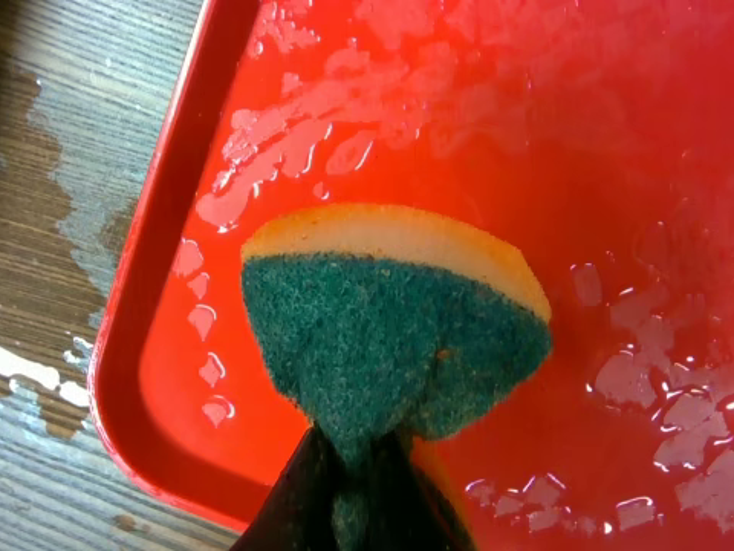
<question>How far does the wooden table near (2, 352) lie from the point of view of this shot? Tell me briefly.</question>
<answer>Roughly 200 mm.</answer>
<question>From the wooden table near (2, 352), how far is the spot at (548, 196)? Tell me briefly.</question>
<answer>Just about 227 mm.</answer>
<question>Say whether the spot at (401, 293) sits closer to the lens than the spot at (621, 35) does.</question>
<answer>yes</answer>
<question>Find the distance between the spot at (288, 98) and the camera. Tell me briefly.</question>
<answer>181 mm from the camera.</answer>
